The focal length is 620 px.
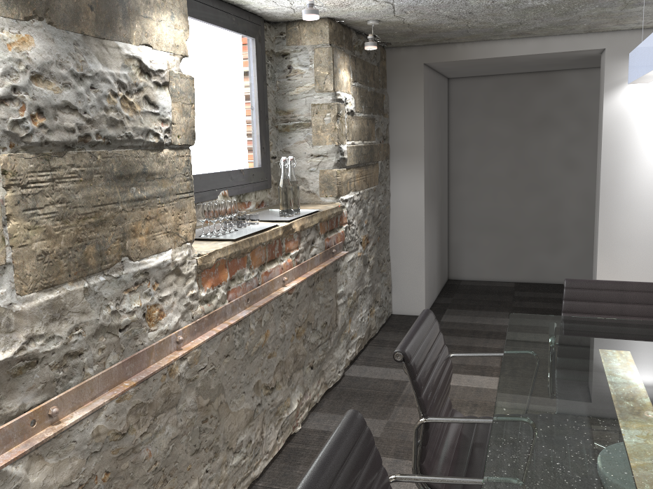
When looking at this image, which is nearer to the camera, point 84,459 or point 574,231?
point 84,459

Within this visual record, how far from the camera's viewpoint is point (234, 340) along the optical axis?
8.10 feet

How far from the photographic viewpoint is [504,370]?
197 cm

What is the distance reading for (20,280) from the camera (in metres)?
1.46

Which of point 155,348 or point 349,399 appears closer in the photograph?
point 155,348

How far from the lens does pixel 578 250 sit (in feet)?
19.4

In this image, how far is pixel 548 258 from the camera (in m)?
6.01

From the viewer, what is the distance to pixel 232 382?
8.15ft

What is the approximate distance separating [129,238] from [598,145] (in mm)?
3958

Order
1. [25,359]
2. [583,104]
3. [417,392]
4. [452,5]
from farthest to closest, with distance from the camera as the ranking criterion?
[583,104], [452,5], [417,392], [25,359]

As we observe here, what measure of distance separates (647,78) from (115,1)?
173cm

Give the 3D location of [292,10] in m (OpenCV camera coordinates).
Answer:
(-0.18, -1.26, 3.34)

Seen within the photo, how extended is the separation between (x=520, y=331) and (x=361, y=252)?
6.28ft

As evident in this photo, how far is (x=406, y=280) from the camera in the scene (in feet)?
16.7

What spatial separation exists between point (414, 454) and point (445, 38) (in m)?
3.41

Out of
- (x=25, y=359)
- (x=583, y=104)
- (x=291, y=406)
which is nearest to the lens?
(x=25, y=359)

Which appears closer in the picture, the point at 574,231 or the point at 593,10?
the point at 593,10

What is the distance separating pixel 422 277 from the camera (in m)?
5.05

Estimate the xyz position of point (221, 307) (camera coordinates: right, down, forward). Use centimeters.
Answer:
(-39, 23, 232)

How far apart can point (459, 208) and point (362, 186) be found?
2.25m

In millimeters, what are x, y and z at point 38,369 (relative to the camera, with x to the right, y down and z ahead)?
(-693, 301, 1514)

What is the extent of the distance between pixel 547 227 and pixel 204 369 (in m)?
4.55

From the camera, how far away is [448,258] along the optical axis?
6.33 metres
